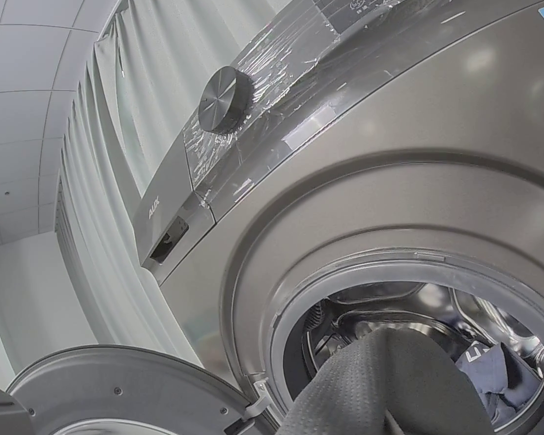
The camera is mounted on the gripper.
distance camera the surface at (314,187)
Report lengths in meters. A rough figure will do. Roughly 0.20 m
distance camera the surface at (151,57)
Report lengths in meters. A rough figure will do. Roughly 1.32 m
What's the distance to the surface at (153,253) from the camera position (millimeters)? Roughly 366 mm
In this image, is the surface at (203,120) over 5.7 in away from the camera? Yep
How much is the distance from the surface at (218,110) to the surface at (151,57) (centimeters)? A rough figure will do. Roughly 152 cm
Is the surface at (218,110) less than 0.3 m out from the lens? Yep
